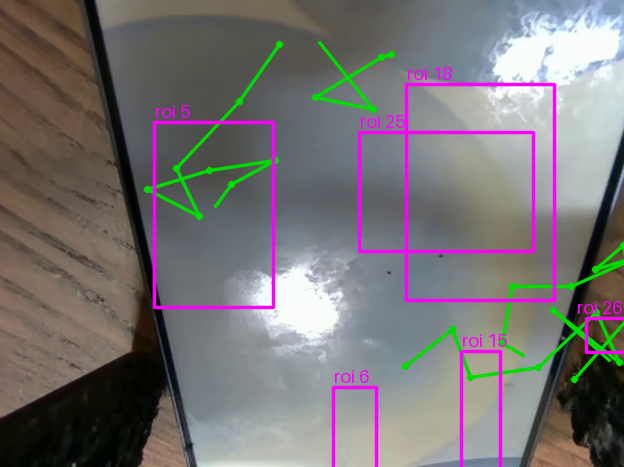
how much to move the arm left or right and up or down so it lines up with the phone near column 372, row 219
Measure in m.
0.001m right, 0.040m up.

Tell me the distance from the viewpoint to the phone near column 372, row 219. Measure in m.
Approx. 0.073m.

